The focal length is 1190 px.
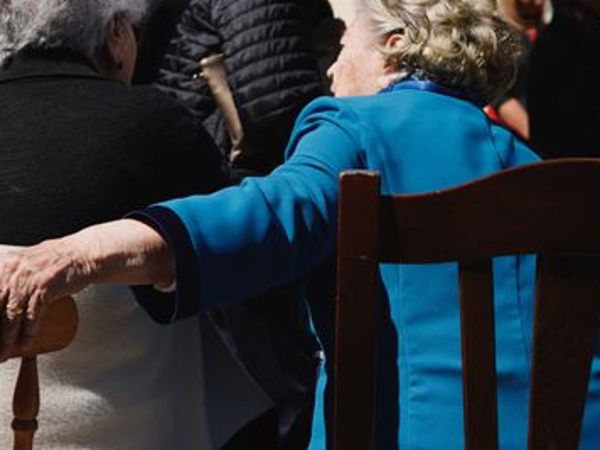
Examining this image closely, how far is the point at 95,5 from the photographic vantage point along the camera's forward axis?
1.79m

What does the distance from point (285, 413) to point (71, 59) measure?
624 millimetres

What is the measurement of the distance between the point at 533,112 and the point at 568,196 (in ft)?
10.6

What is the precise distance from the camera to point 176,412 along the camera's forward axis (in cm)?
168

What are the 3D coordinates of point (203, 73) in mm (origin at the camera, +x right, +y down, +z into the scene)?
(-225, -352, 2752)

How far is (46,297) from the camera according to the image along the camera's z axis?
48.3 inches

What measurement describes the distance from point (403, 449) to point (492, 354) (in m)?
0.24

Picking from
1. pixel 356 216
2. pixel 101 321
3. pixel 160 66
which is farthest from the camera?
pixel 160 66

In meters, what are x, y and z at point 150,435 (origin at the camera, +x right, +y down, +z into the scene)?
(-0.20, 0.29, 1.63)

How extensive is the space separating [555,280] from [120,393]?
62cm

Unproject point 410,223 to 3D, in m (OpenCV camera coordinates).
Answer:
(0.12, 0.00, 1.26)

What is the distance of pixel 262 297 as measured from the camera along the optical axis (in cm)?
187

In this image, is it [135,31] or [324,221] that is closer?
[324,221]

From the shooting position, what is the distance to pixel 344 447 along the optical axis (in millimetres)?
1318

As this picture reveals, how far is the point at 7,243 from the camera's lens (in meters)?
1.53

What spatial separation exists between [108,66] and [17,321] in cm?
74

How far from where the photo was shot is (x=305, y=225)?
141 centimetres

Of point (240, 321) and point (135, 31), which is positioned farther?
point (135, 31)

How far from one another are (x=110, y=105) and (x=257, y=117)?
101cm

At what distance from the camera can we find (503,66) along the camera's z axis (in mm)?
1729

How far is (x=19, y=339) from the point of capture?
1248 millimetres

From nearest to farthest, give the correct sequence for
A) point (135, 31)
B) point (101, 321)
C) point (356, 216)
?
point (356, 216) → point (101, 321) → point (135, 31)

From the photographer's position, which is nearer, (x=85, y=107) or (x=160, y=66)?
(x=85, y=107)
